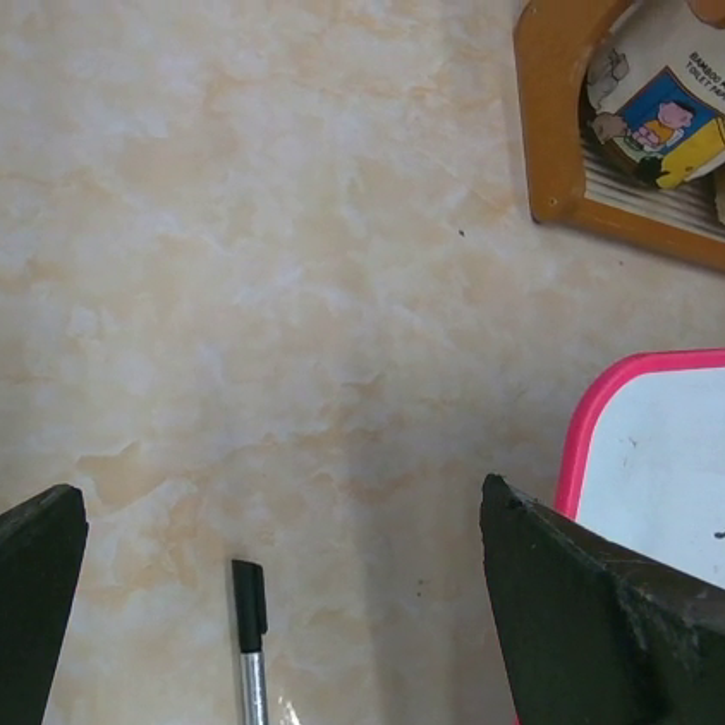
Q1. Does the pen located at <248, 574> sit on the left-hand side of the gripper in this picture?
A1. yes

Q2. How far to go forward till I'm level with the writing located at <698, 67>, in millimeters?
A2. 348 millimeters

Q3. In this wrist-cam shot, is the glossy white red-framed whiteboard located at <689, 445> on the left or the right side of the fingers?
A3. right

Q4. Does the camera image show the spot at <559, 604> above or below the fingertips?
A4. below

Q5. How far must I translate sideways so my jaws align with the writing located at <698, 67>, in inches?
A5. right 10.2 inches

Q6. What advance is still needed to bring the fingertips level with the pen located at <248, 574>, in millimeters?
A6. 67 millimeters

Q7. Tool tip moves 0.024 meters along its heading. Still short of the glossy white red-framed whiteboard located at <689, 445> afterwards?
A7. yes

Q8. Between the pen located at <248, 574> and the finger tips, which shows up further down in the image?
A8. the pen located at <248, 574>

